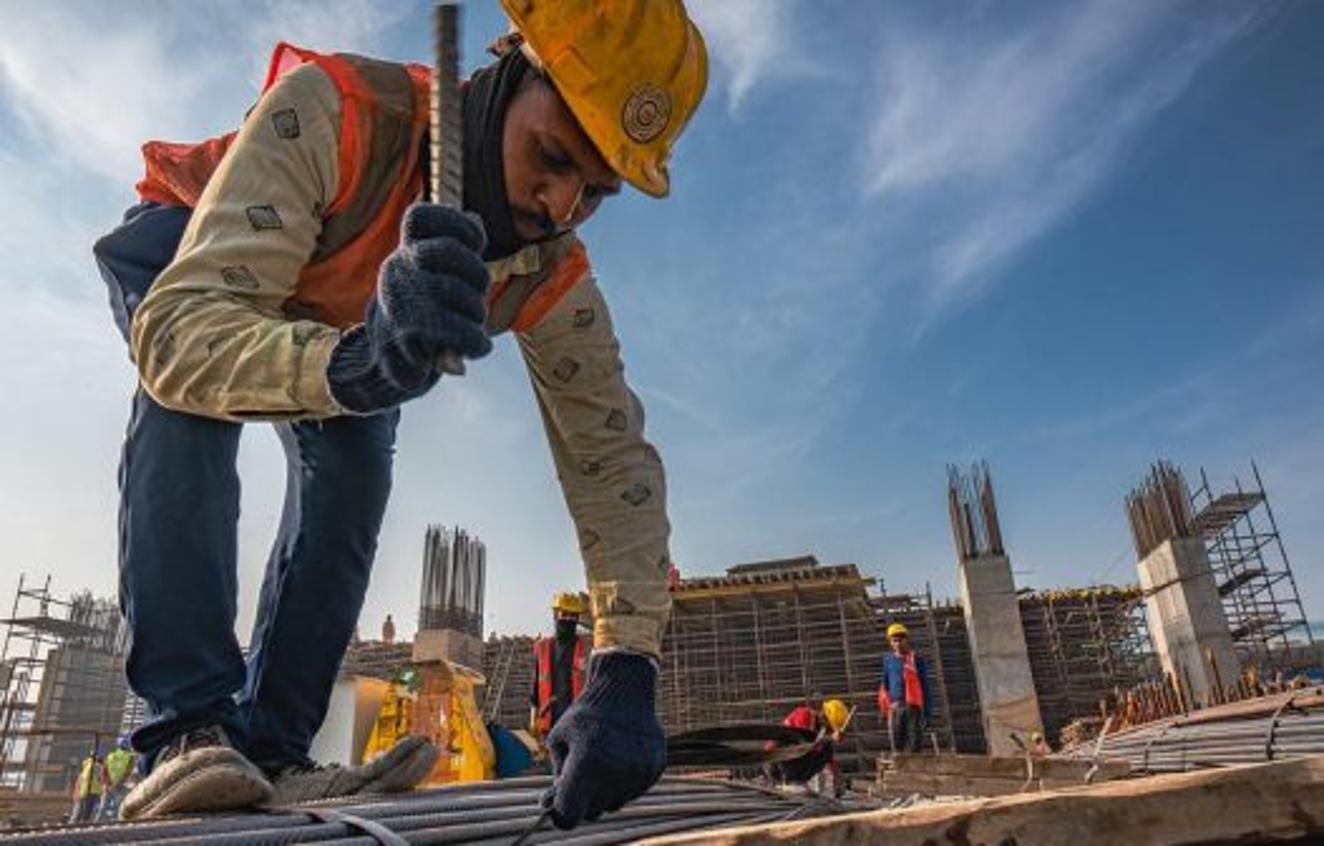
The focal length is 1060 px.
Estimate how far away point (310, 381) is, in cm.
134.3
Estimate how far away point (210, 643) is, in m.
1.57
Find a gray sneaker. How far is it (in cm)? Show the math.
Pixel: (358, 776)
Edge pixels: (275, 791), (436, 759)
Apparent size = √((436 − 275)² + (791 − 759)²) = 164 px
Physical size ≈ 25.1 cm
Depth = focal length × physical size ÷ apparent size = 1060 × 25.1 ÷ 164 = 162.2 cm
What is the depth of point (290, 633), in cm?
174.6
